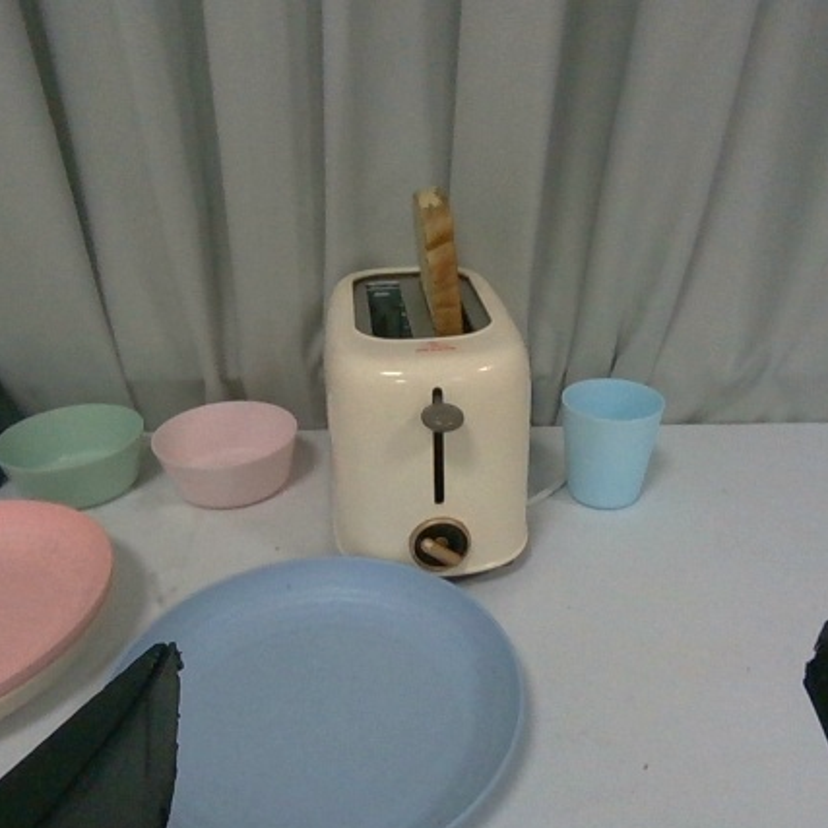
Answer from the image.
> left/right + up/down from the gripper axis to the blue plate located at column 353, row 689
3.6 cm to the left, 25.6 cm down
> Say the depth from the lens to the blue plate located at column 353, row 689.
43.9 cm
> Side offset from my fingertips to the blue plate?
3.6 cm to the left
